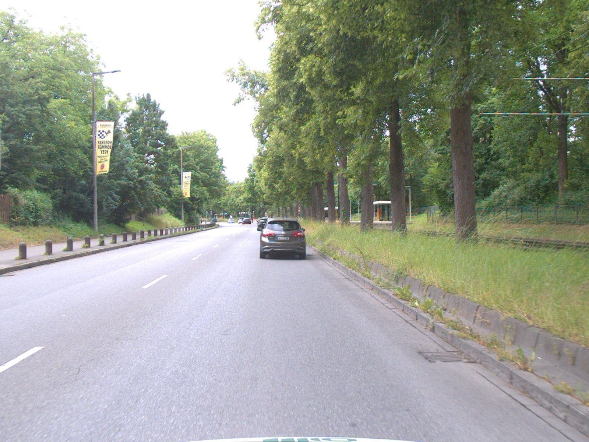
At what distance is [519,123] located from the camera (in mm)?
45459

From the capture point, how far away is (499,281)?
25.2 feet

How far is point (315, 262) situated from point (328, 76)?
7877 millimetres

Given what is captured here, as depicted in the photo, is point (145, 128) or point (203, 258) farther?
point (145, 128)

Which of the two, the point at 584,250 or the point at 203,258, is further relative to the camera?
the point at 203,258

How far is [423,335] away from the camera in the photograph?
25.9 ft

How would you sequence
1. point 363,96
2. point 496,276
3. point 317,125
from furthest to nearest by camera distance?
point 317,125 > point 363,96 > point 496,276

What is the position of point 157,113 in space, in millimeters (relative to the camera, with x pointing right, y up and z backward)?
(-15466, 11586, -66769)

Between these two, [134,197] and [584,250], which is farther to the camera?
[134,197]

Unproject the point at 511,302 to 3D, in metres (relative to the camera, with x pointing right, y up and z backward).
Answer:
(2.67, -0.96, -7.39)

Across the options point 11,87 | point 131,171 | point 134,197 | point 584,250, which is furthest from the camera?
point 134,197

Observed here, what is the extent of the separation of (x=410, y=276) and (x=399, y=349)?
4.88 meters

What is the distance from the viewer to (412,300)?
10.3 metres

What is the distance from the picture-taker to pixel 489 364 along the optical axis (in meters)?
6.50

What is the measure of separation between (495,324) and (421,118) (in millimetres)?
16153

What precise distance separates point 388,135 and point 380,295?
39.7ft

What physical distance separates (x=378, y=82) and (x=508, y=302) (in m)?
12.1

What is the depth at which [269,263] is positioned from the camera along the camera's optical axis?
1983 cm

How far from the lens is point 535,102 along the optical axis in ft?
127

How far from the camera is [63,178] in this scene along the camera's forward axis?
135 ft

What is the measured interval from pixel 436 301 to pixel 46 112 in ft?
105

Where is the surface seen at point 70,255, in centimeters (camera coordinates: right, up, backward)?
(-881, -128, -2318)

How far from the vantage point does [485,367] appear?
6.41 metres
